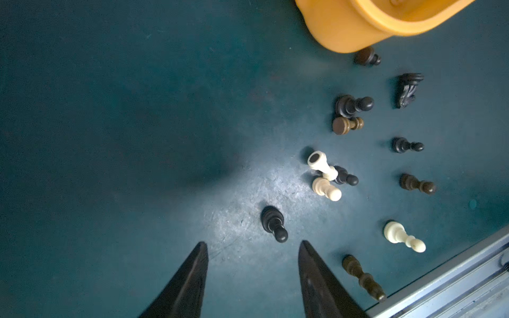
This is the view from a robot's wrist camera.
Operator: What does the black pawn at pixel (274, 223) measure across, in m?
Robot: 0.019 metres
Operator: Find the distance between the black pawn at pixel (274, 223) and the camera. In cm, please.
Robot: 15.6 centimetres
